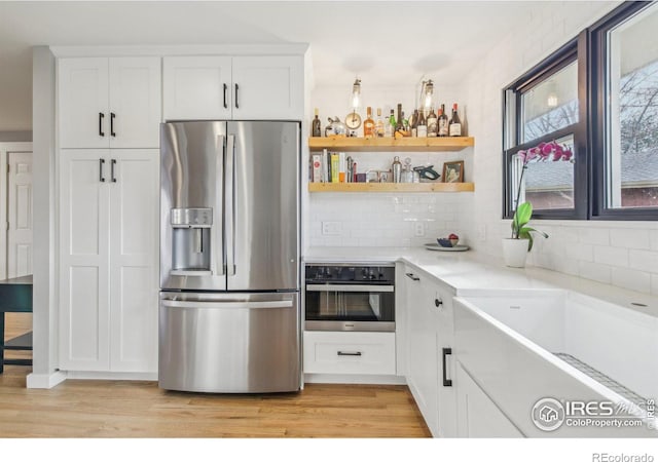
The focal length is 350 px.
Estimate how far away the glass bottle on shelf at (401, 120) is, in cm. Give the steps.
Opposite edges: (401, 104), (400, 136)
True span ≈ 27.6 cm
Span in pixels = sqrt((401 - 400)^2 + (136 - 104)^2) = 32 px
Depth = focal length * true span / span in pixels = 350 * 27.6 / 32 = 301.9 cm
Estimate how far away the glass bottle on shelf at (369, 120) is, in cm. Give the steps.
Opposite edges: (369, 106), (369, 137)
True span ≈ 27.2 cm
Span in pixels = 137 - 106 = 31 px
Depth = focal length * true span / span in pixels = 350 * 27.2 / 31 = 307.1 cm
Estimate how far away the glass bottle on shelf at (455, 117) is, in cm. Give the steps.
Opposite edges: (455, 103), (455, 136)
True span ≈ 28.6 cm
Span in pixels = 136 - 103 = 33 px
Depth = focal length * true span / span in pixels = 350 * 28.6 / 33 = 303.3 cm
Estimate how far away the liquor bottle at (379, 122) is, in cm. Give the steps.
Opposite edges: (379, 107), (379, 136)
True span ≈ 25.1 cm
Span in pixels = 136 - 107 = 29 px
Depth = focal length * true span / span in pixels = 350 * 25.1 / 29 = 302.9 cm
